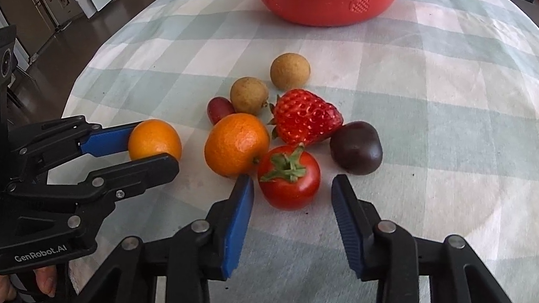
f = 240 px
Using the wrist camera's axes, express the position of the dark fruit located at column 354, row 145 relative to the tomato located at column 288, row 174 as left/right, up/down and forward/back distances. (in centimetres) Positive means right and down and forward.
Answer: +3.3, -1.0, +1.6
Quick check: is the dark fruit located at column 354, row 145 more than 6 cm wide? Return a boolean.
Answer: false
